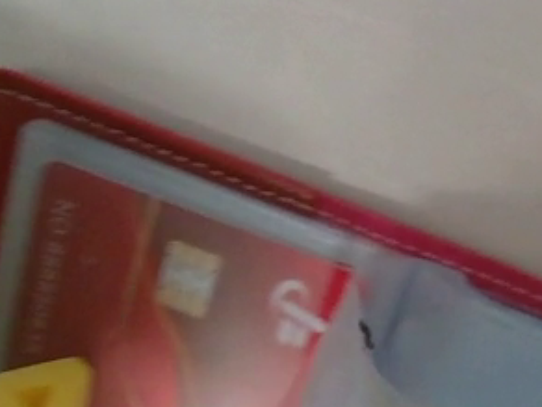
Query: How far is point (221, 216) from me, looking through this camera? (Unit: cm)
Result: ~12.1cm
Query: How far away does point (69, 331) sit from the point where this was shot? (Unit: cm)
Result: ~13.0cm
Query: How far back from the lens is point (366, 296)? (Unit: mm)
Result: ~114mm
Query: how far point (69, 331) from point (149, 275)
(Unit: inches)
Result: ~0.7in
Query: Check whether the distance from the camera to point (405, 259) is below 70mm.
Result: No
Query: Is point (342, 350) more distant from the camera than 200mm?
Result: No
